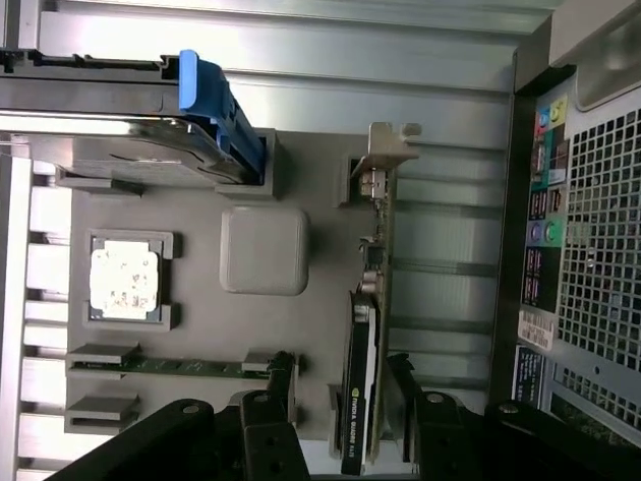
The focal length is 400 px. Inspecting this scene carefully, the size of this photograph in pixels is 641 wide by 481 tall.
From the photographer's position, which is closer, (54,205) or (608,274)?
(608,274)

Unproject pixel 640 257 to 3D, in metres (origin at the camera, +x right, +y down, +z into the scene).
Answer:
(0.134, 0.007, 0.166)

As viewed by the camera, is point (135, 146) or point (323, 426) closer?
point (135, 146)

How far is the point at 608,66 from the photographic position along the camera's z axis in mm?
207

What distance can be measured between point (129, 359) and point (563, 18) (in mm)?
319

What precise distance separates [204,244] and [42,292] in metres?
0.12

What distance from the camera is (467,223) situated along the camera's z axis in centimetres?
27.5

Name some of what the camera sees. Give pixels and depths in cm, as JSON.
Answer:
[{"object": "silver bracket", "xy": [386, 151], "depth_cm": 15.1}, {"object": "black cooler", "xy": [357, 406], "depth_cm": 19.8}]

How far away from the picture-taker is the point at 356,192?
0.837ft

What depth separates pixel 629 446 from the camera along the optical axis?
0.551 feet

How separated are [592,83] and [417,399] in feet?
0.66

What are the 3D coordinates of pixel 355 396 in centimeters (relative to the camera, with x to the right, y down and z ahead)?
(1.8, 7.8, 19.9)

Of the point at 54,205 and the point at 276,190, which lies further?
the point at 54,205

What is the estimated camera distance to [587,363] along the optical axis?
0.19 m

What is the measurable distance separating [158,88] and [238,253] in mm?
55

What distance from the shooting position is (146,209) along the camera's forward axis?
0.27 metres

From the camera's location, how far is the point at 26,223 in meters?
0.28

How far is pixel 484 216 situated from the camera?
0.900ft
